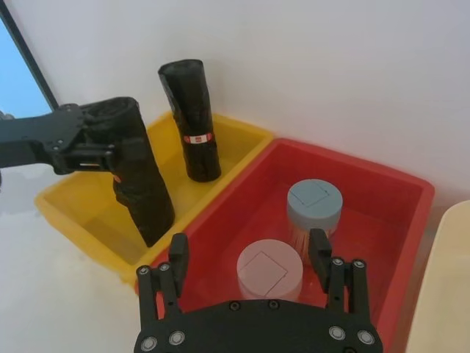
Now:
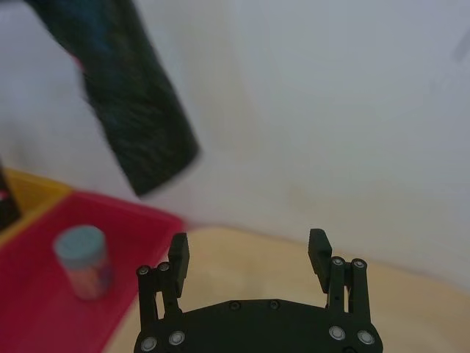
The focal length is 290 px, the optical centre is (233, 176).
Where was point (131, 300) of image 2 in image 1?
[405, 285]
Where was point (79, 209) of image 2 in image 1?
[282, 159]
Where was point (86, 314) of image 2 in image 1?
[307, 281]
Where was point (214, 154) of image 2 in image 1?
out of view
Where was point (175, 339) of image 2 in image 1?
on the gripper
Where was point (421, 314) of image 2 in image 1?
out of view
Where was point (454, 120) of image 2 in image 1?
out of view
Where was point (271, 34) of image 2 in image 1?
out of view
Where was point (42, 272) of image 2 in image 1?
[248, 225]
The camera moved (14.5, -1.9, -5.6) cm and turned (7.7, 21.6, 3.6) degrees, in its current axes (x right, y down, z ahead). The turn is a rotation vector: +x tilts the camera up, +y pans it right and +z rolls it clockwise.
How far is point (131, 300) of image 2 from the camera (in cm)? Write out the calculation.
In image 1: (405, 285)
Lens distortion: small
Corrected for the turn = (405, 285) rotated by (-7.7, -21.6, -3.6) degrees = (291, 306)
Disparity in x = 291 - 131 = 160 px
Pixels from centre = 291 - 233 = 58 px
Depth = (focal length * move right - pixels from centre * move ahead) / disparity = (290 * 14.5 - 58 * (-5.6)) / 160 = (4205 - (-324.8)) / 160 = 4529.8 / 160 = 28.3 cm
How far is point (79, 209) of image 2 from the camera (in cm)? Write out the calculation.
In image 1: (282, 159)
Lens distortion: small
Corrected for the turn = (282, 159) rotated by (-7.7, -21.6, -3.6) degrees = (171, 199)
Disparity in x = 171 - 79 = 92 px
Pixels from centre = 171 - 233 = -62 px
Depth = (focal length * move right - pixels from centre * move ahead) / disparity = (290 * 14.5 - (-62) * (-5.6)) / 92 = (4205 - 347.2) / 92 = 3857.8 / 92 = 41.9 cm
